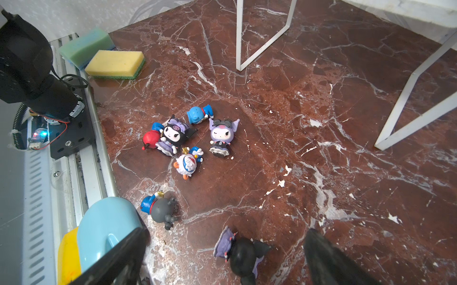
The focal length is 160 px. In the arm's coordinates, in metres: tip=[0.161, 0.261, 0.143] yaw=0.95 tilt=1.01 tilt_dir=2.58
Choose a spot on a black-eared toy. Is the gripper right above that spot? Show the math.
Black-eared toy: at (243, 254)
Spot straight below the gripper: (229, 240)
Gap right in the picture ≈ 0.017 m
Gap up in the picture ≈ -0.013 m
Picture right, in the arm's axes = (cos(yaw), sin(yaw)) = (cos(0.95), sin(0.95)) = (0.582, 0.813)
Picture up, in the arm's axes = (-sin(yaw), cos(yaw)) = (-0.813, 0.582)
Move = gap right * picture right + gap up * picture up = 0.017 * (0.582, 0.813) + (-0.013) * (-0.813, 0.582) = (0.020, 0.006) m
New position = tip + move = (0.161, 0.261) + (0.020, 0.006) = (0.181, 0.267) m
Length of the move = sqrt(0.020^2 + 0.006^2) = 0.021 m
Lined up (within 0.02 m)? 0.021 >= 0.02, so no
